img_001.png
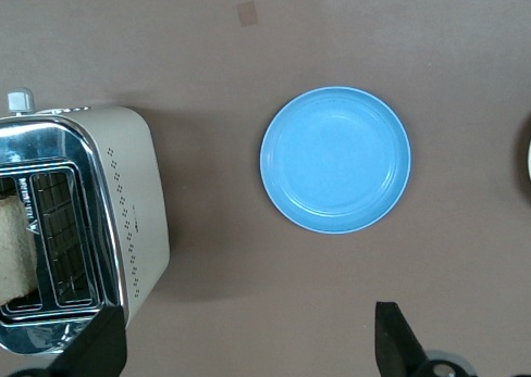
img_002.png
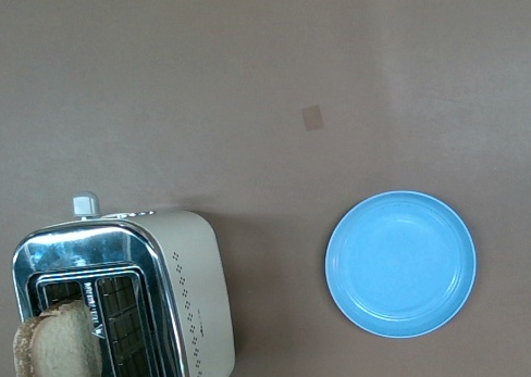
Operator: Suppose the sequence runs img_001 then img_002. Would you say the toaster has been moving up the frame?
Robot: no
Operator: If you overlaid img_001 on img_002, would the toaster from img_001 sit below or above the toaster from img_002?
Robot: above
